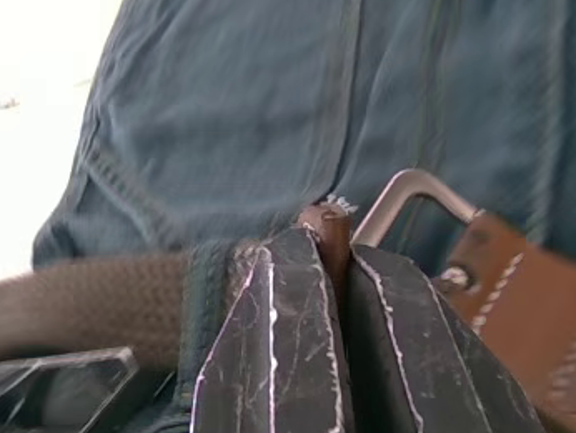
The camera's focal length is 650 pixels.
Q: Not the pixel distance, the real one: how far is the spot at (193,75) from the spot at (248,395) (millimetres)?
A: 233 mm
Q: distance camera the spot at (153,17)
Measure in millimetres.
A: 326 mm
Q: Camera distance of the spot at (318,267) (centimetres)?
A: 8.1 cm
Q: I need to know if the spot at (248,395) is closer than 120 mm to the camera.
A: yes
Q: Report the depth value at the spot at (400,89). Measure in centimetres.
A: 20.1 cm
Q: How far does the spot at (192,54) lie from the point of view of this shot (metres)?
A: 0.289 m
